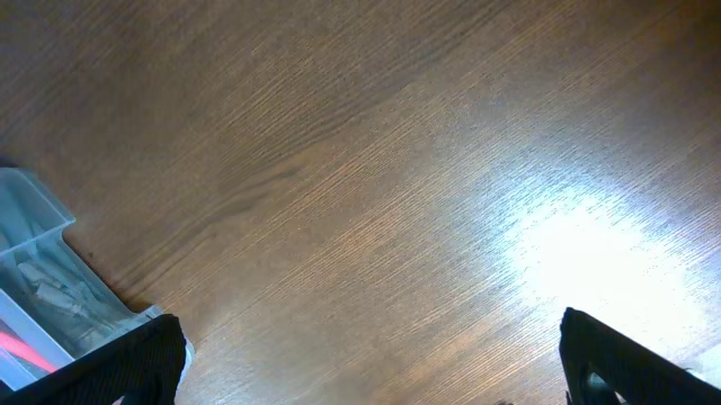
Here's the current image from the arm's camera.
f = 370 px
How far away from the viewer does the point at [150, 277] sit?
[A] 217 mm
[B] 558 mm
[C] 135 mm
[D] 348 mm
D

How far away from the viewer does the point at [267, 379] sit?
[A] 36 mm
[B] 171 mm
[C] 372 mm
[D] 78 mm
C

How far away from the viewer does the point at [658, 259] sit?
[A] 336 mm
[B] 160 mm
A

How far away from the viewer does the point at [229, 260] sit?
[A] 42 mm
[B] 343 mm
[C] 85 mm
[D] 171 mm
B

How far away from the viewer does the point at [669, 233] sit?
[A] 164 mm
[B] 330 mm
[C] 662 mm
B

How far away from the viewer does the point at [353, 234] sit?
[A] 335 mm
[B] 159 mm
A

